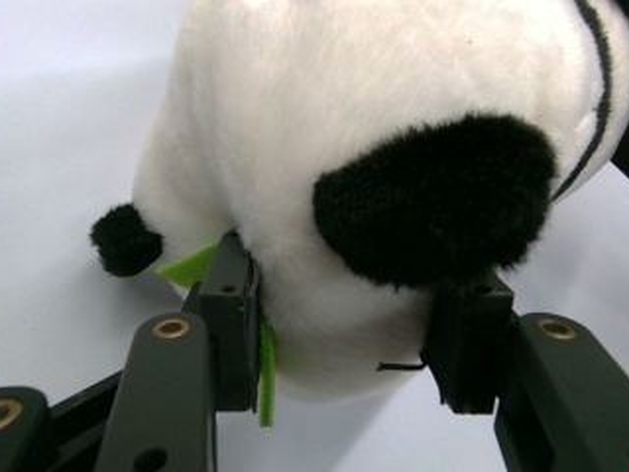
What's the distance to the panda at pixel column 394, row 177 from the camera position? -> 0.086 metres.
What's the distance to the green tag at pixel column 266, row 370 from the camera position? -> 0.092 metres.
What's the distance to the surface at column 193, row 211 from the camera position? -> 0.104 metres.
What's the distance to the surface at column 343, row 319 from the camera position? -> 0.086 metres.
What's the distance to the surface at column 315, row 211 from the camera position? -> 0.078 metres.
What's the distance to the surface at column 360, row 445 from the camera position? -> 0.162 metres.
